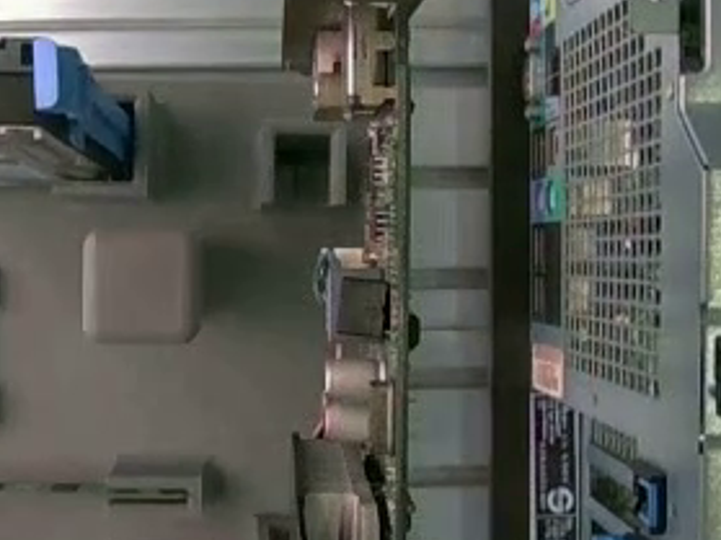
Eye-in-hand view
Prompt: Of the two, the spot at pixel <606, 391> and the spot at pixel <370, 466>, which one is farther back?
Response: the spot at pixel <606, 391>

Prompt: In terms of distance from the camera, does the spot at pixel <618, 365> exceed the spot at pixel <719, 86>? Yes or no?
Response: yes

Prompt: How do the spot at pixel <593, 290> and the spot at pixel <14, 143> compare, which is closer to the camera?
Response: the spot at pixel <14, 143>

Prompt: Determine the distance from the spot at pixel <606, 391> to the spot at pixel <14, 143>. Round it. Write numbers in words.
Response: nineteen centimetres

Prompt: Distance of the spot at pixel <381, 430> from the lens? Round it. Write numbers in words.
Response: fifteen centimetres

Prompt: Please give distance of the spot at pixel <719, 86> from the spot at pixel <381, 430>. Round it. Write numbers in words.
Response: fifteen centimetres

